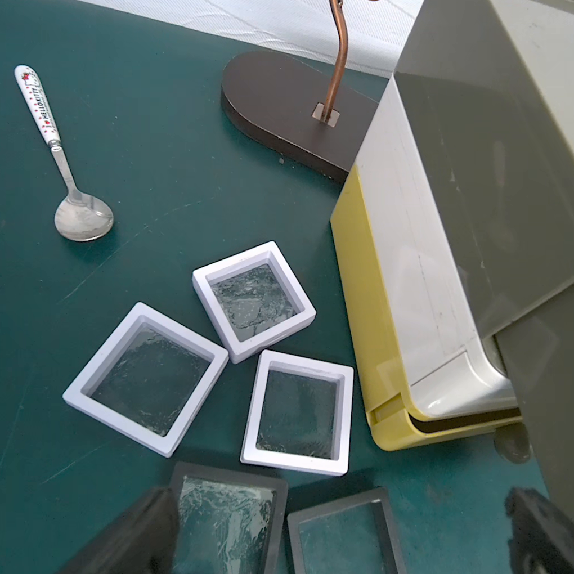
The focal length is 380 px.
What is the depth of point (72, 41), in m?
0.353
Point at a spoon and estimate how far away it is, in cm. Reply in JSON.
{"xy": [83, 218], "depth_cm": 27.0}
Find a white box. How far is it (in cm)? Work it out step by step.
Location: (143, 321)
Edges: (99, 348), (199, 407)
Size in the image = sqrt((199 - 99)**2 + (407 - 348)**2) = 116 px
Real size ~ 7.0 cm
Depth = focal length * real size / size in the image = 380 * 7.0 / 116 = 22.9 cm
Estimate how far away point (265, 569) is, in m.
0.213
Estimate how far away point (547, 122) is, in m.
0.141
